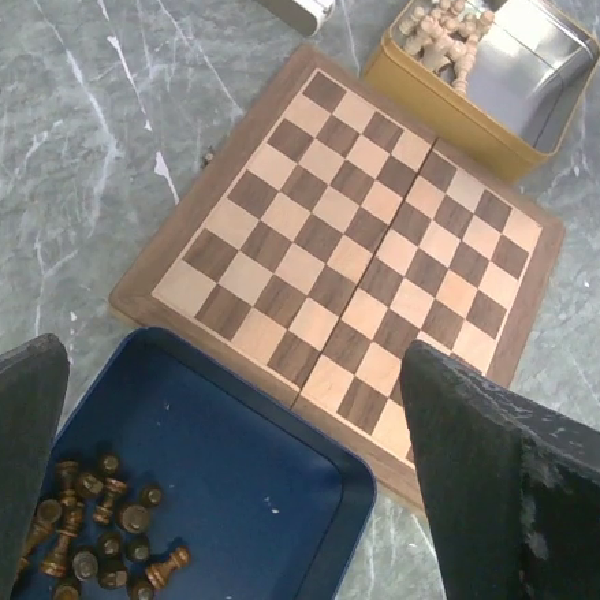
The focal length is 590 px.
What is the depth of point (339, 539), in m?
0.376
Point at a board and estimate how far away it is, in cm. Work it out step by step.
Pixel: (347, 253)
Edge pixels: (202, 171), (512, 377)
Size in the image = √((512 − 202)² + (377 − 171)²) = 372 px
Real size ≈ 28.7 cm
Depth = focal length × real size ÷ size in the image = 590 × 28.7 ÷ 372 = 45.5 cm
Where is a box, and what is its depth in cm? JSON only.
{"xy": [253, 464], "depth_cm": 40.3}
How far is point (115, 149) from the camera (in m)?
0.455
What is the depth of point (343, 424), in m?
0.407
